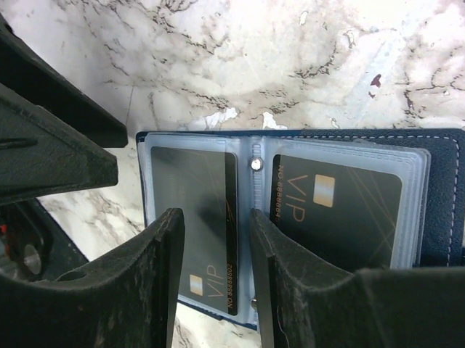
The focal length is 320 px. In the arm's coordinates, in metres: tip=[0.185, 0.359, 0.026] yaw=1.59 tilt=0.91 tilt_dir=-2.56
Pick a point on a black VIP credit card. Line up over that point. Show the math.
Black VIP credit card: pixel (194, 174)
Where the gripper would land: (219, 214)
Offset right in the picture ≈ -0.016 m
Offset up in the picture ≈ 0.018 m
Picture right, in the arm's axes = (cos(yaw), sin(yaw)) = (cos(1.59), sin(1.59)) = (-0.019, 1.000)
Picture up, in the arm's axes = (-sin(yaw), cos(yaw)) = (-1.000, -0.019)
Move = offset right · picture right + offset up · picture up = -0.016 · (-0.019, 1.000) + 0.018 · (-1.000, -0.019) = (-0.018, -0.016) m
Goal = tip + move = (0.185, 0.359) + (-0.018, -0.016) = (0.167, 0.343) m
Distance to move = √((-0.018)² + (-0.016)²) = 0.024 m
Already lined up (within 0.02 m)? 0.024 ≥ 0.02, so no
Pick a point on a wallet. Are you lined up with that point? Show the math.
Wallet: pixel (359, 190)
Where the gripper would land: (219, 214)
Offset right in the picture ≈ 0.063 m
Offset up in the picture ≈ 0.019 m
Picture right, in the arm's axes = (cos(yaw), sin(yaw)) = (cos(1.59), sin(1.59)) = (-0.019, 1.000)
Picture up, in the arm's axes = (-sin(yaw), cos(yaw)) = (-1.000, -0.019)
Move = offset right · picture right + offset up · picture up = 0.063 · (-0.019, 1.000) + 0.019 · (-1.000, -0.019) = (-0.020, 0.063) m
Goal = tip + move = (0.185, 0.359) + (-0.020, 0.063) = (0.165, 0.422) m
Distance to move = √((-0.020)² + 0.063²) = 0.066 m
Lined up (within 0.02 m)? 0.066 ≥ 0.02, so no
